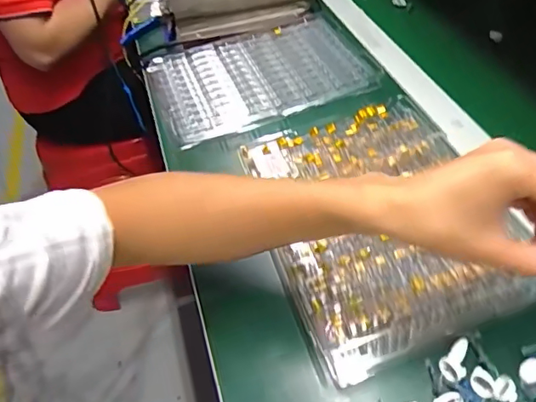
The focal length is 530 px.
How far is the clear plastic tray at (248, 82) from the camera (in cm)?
69.3
